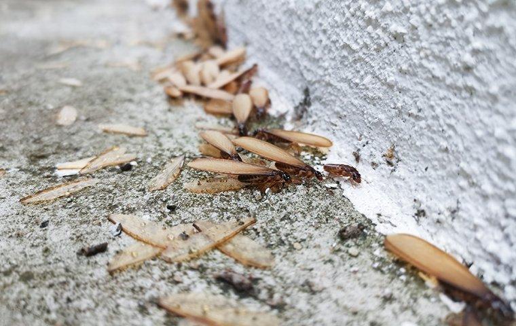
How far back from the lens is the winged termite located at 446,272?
5.9 cm
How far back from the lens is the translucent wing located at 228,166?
7.2 cm
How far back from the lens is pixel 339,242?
6.5 cm
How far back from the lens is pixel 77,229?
6.5 cm
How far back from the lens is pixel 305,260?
6.3 cm
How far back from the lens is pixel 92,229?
6.5 cm
